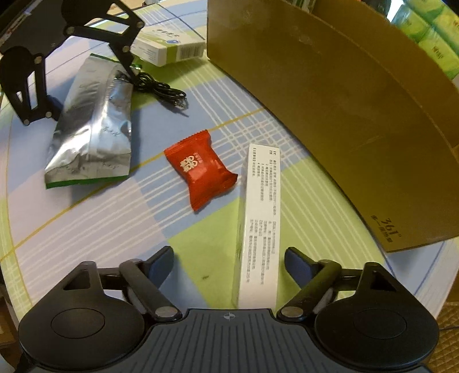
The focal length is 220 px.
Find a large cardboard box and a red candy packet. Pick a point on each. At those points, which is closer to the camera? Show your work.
Large cardboard box: at (344, 100), depth: about 12.4 cm
Red candy packet: at (201, 169), depth: about 18.0 cm
Comparison: 12.4 < 18.0
Closer to the camera: large cardboard box
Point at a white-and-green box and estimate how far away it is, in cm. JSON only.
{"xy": [169, 46], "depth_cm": 19.6}
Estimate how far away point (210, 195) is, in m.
0.18
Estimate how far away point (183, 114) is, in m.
0.21
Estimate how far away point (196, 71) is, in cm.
23.4
